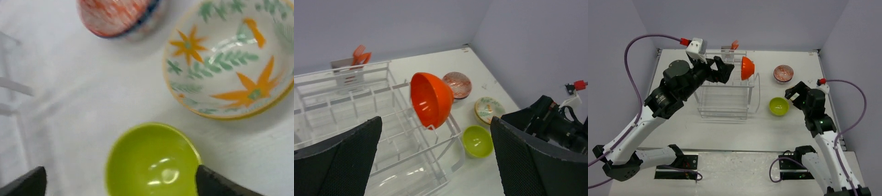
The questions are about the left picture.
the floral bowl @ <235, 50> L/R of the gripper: right
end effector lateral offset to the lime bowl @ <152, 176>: right by 3 cm
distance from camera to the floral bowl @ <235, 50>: 28 cm
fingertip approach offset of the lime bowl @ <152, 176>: 8 cm
